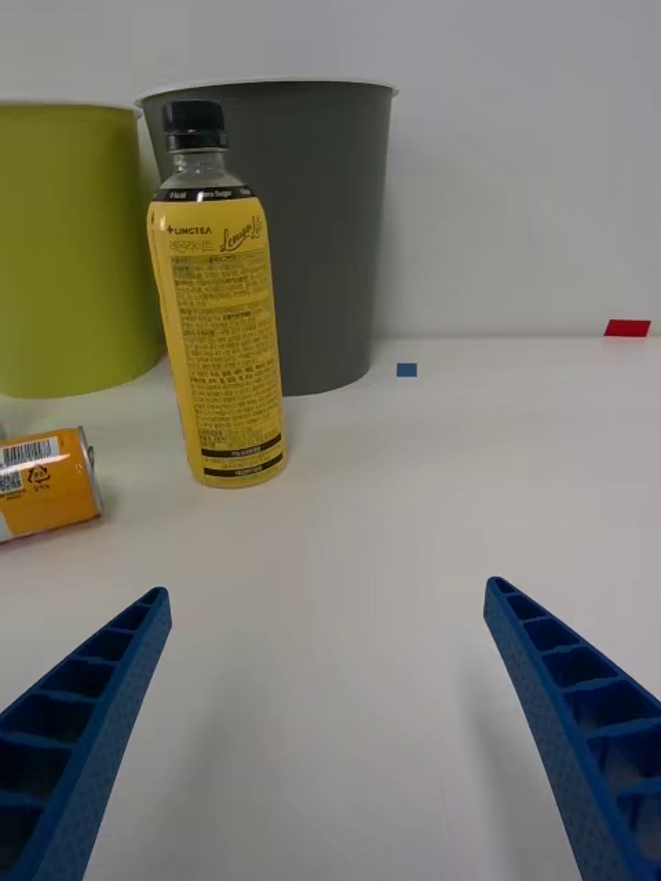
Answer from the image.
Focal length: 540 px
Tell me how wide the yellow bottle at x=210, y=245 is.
The width across the yellow bottle at x=210, y=245 works out to 5.9 cm.

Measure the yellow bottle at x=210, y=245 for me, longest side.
At its longest, the yellow bottle at x=210, y=245 measures roughly 20.3 cm.

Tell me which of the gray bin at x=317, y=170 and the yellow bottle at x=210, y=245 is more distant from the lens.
Between the gray bin at x=317, y=170 and the yellow bottle at x=210, y=245, the object deeper in the scene is the gray bin.

